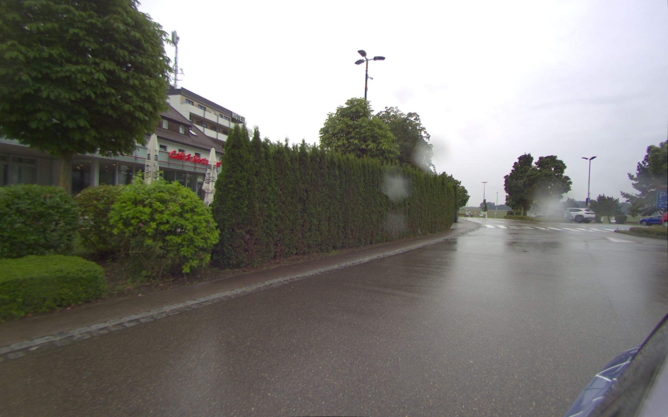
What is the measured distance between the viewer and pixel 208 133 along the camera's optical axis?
6347cm

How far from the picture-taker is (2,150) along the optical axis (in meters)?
16.1

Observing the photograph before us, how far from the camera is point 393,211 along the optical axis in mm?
13523

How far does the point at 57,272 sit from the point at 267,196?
4.10 metres

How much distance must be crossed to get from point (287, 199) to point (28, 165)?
17.0m

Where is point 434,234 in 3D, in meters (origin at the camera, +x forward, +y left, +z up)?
(16.96, -5.13, -1.41)

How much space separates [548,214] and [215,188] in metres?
39.8

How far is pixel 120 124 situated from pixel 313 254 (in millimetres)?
6193

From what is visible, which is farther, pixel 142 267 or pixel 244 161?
pixel 244 161

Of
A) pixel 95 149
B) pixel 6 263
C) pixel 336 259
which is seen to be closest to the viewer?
pixel 6 263

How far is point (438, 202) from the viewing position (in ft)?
58.4

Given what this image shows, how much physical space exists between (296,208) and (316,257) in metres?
1.41

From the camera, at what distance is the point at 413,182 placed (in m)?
15.1

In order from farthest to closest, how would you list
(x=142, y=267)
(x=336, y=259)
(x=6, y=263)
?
1. (x=336, y=259)
2. (x=142, y=267)
3. (x=6, y=263)

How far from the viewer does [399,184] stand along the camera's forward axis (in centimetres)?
1403

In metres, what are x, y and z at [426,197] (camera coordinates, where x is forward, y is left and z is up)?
(16.29, -4.56, 0.32)

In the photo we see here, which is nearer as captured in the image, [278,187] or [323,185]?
[278,187]

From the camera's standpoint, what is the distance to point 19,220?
18.1 feet

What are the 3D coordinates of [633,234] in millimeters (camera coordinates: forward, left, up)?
(18039, -15847, -1489)

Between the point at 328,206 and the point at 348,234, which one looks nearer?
the point at 328,206

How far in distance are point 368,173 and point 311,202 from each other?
3.32 metres

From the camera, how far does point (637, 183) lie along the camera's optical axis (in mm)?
59054

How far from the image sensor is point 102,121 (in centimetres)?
911
